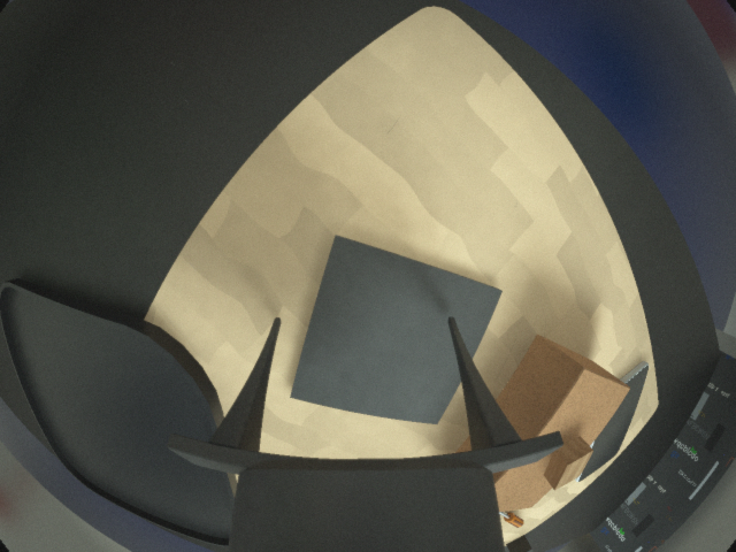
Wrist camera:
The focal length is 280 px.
- Straight-line distance, the phone located at (618, 422) to the tile located at (389, 334)? I need it in centimetres.
- 27.9 centimetres
- Which is farther away in this picture, the spot at (238, 56) or the tray located at (120, 407)?
- the tray located at (120, 407)
- Compare the box located at (549, 407) with the phone located at (618, 422): which one is closer to the camera?
- the box
